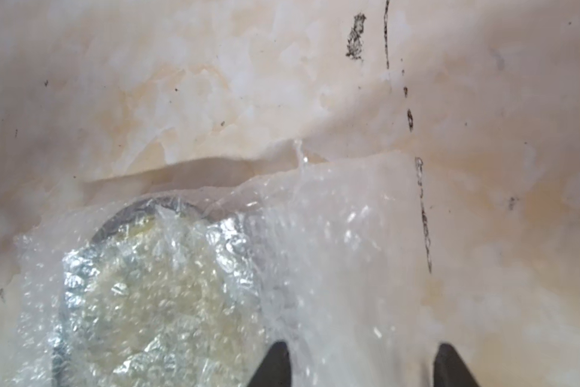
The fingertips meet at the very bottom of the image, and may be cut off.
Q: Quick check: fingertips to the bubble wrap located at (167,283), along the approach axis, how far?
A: 0.077 m.
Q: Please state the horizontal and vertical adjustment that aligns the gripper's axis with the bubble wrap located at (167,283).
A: 0.087 m to the left and 0.051 m down.
